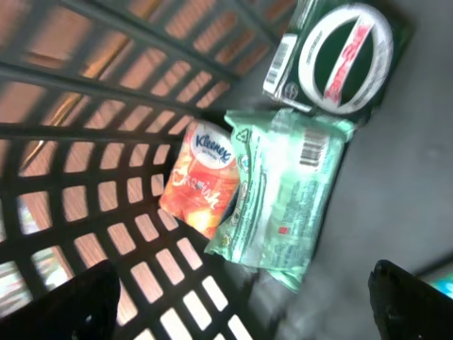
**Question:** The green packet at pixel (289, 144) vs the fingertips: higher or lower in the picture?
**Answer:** Higher.

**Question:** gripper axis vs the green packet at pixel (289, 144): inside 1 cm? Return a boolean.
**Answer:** False

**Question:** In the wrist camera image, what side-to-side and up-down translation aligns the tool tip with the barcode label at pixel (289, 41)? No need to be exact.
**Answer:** 3 cm right, 6 cm up.

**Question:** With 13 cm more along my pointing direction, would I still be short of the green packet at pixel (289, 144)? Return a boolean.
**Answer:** False

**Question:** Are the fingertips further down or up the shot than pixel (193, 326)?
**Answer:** Up.

